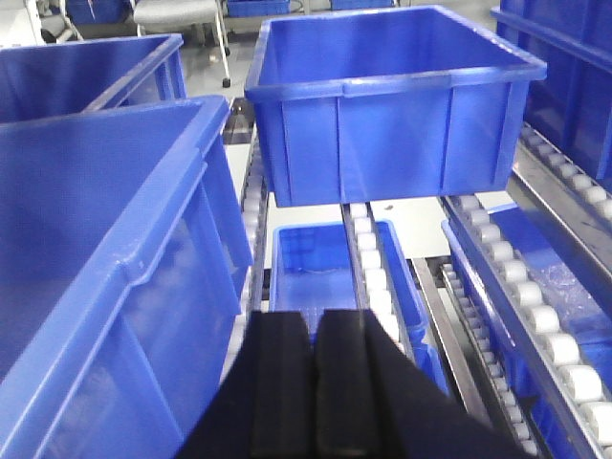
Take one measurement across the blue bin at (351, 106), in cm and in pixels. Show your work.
Actual span ≈ 31.8 cm
Edge pixels: (256, 113), (526, 94)
Apparent span = √((526 − 256)² + (113 − 94)²) = 271 px
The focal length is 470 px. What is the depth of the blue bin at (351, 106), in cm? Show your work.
Depth = focal length × actual span / apparent span = 470 × 31.8 / 271 = 55.2 cm
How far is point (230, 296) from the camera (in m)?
0.40
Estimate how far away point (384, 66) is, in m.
0.92
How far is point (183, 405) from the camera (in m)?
0.30
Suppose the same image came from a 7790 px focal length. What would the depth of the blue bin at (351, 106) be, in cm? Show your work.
Depth = focal length × actual span / apparent span = 7790 × 31.8 / 271 = 914.1 cm
